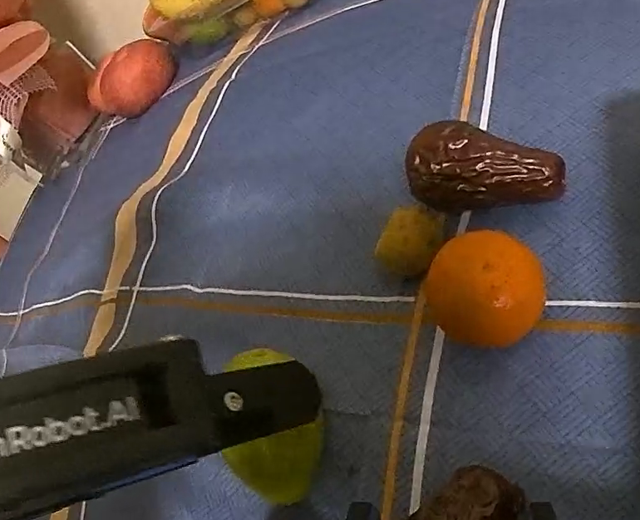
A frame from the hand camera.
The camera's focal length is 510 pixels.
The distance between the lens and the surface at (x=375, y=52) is 0.270 metres.
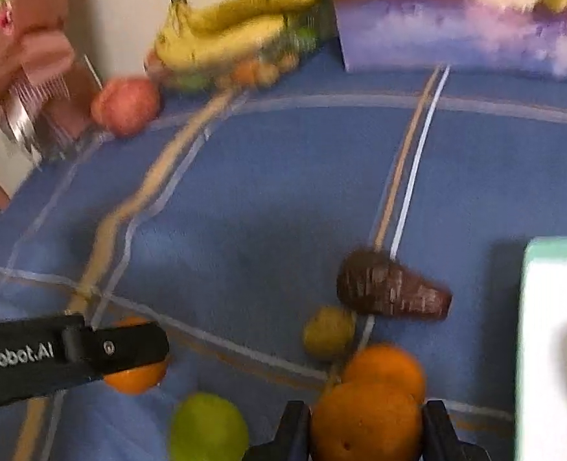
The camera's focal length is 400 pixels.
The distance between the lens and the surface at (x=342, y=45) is 0.350 metres.
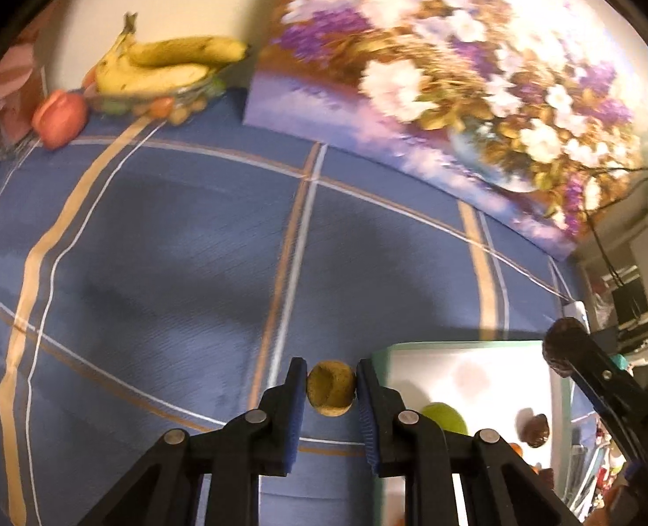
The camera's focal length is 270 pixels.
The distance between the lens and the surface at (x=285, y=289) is 0.192 metres.
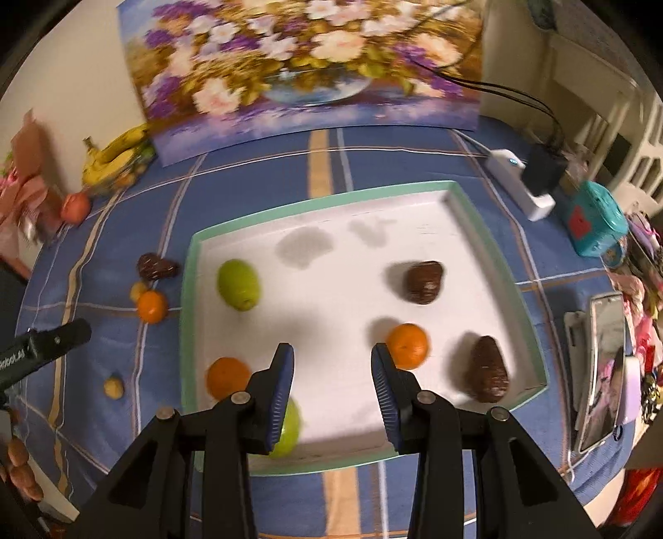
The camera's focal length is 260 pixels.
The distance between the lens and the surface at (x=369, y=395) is 0.178 metres.
